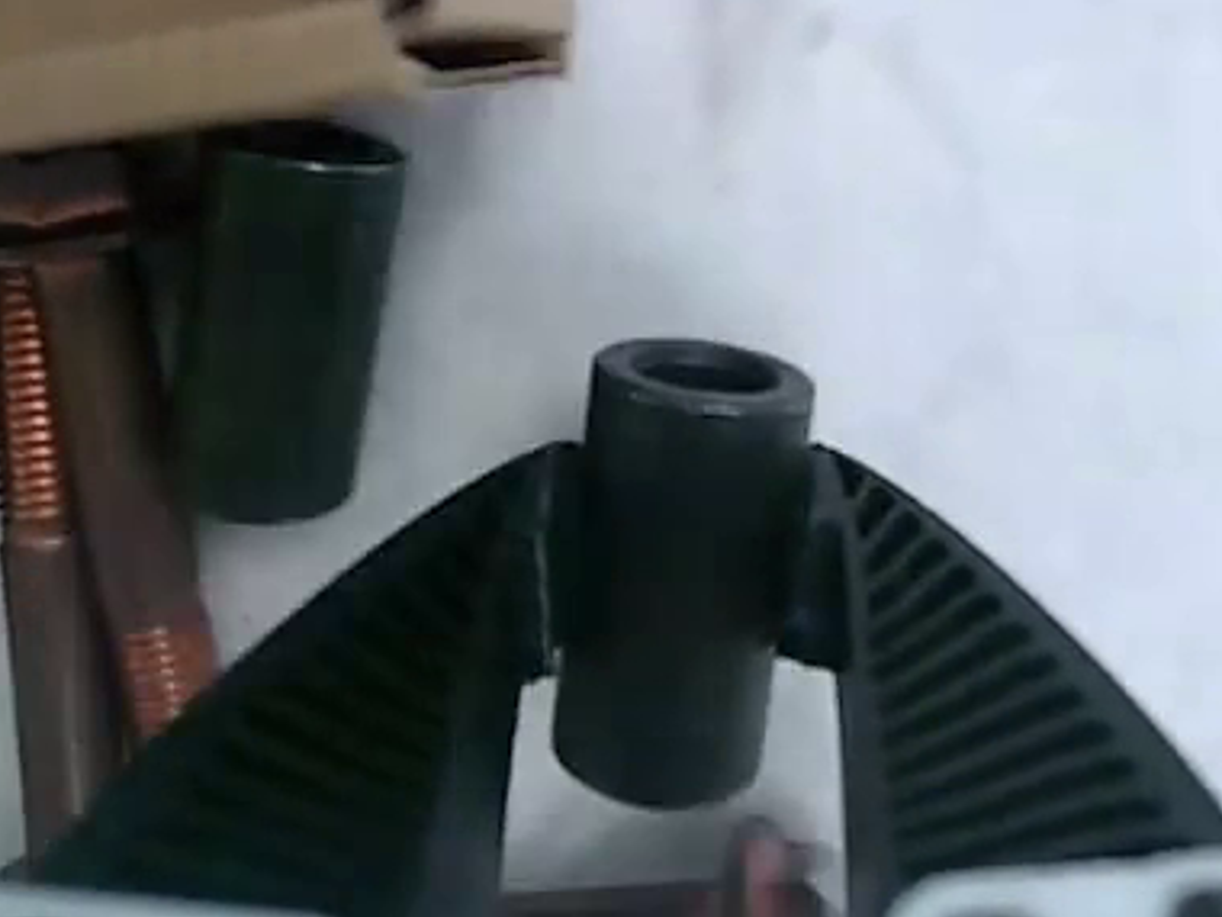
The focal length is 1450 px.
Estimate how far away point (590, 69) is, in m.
0.13
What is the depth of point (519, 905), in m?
0.15
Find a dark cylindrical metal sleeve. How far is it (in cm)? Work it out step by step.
Location: (696, 426)
Edge pixels: (634, 803), (716, 344)
Span in pixels = sqrt((716 - 634)**2 + (803 - 344)**2) = 466 px
Real span ~ 4.0 cm
Distance from the camera = focal length * real span / span in pixels = 1450 * 4.0 / 466 = 12.4 cm
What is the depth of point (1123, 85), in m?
0.13
